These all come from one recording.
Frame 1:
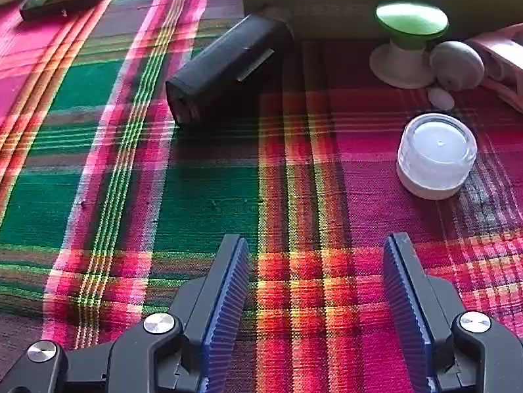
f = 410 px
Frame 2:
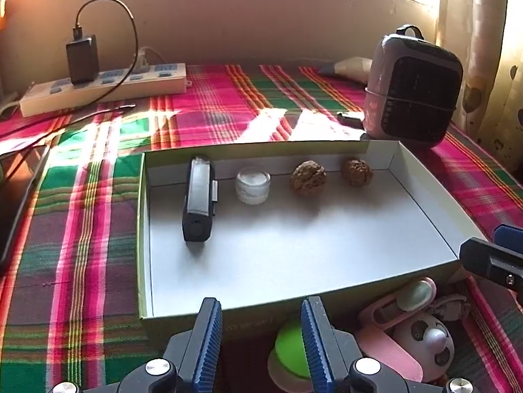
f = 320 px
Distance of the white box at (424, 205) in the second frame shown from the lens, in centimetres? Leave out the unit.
26.1

